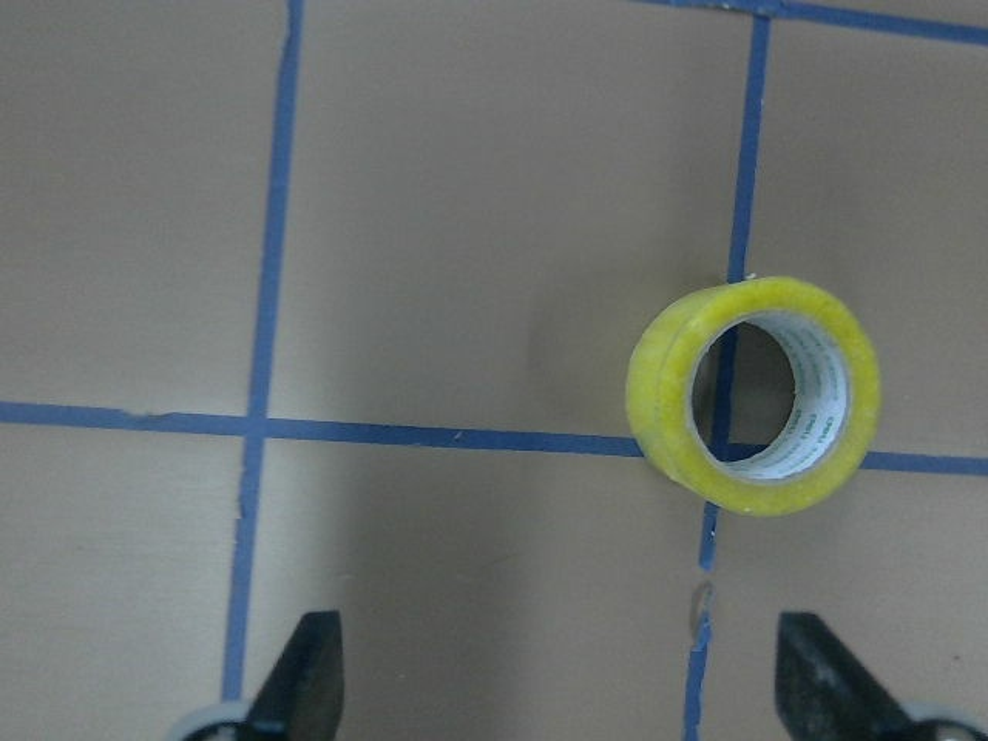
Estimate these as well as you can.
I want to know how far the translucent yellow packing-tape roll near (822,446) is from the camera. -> The distance between the lens and the translucent yellow packing-tape roll near (822,446) is 34.7 centimetres.
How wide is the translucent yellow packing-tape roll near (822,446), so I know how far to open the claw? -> The translucent yellow packing-tape roll near (822,446) measures 11.8 centimetres across.
